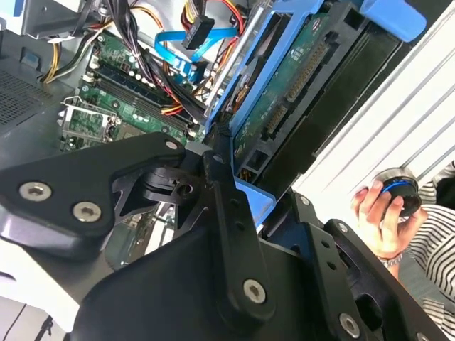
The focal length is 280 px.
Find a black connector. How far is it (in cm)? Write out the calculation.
Pixel: (197, 33)
Endpoints: (188, 49), (207, 18)
Apparent span = √((207 − 188)² + (49 − 18)²) = 36 px
True span ≈ 2.4 cm
Depth = focal length × true span / apparent span = 280 × 2.4 / 36 = 18.7 cm
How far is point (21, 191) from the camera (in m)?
0.062
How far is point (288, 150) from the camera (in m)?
0.124
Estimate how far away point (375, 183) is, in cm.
44.1
